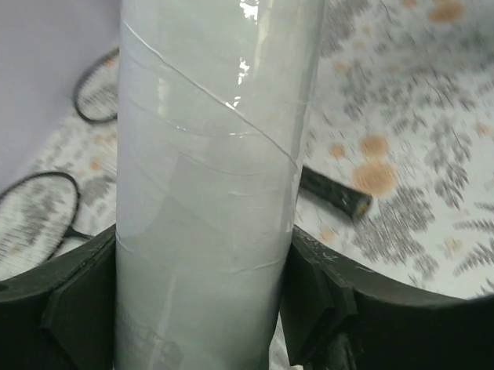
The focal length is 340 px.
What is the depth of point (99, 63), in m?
0.747
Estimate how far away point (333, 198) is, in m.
0.330
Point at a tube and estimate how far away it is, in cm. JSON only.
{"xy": [219, 48], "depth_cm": 7.9}
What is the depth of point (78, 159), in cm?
58.3
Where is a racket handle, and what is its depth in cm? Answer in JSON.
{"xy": [346, 199], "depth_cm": 32.1}
